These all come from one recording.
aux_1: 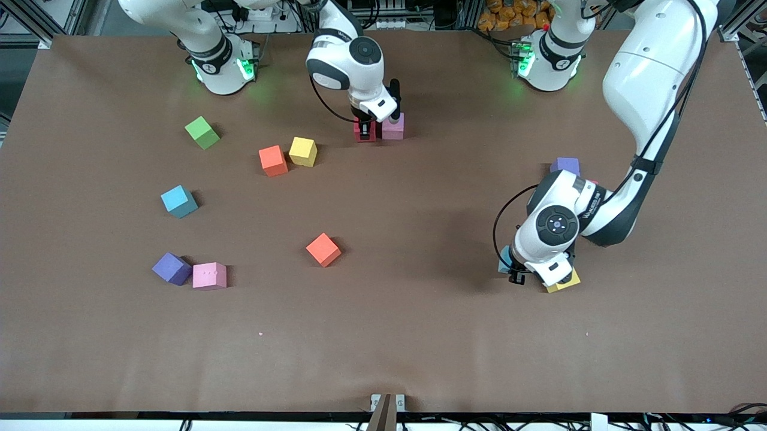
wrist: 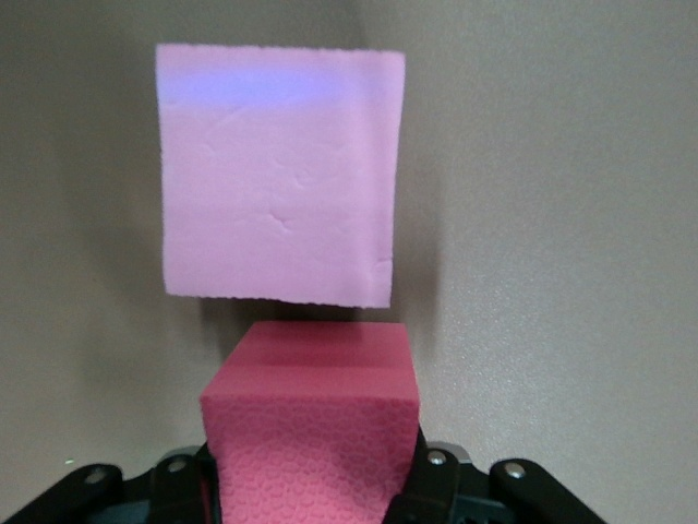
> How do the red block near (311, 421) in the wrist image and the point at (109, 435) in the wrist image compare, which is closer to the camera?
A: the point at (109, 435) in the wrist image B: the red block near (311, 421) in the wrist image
B
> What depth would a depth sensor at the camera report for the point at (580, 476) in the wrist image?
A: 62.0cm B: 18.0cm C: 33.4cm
B
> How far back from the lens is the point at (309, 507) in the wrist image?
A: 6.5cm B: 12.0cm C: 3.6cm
B
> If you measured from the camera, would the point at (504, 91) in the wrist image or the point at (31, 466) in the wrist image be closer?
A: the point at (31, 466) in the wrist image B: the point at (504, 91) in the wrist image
B
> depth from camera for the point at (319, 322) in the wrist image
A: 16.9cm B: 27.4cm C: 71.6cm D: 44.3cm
A
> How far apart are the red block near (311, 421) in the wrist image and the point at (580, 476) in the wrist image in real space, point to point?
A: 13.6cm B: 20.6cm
A
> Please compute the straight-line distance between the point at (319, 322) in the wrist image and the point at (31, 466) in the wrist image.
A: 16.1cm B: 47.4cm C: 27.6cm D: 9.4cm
A
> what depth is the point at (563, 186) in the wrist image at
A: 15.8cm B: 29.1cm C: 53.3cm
A
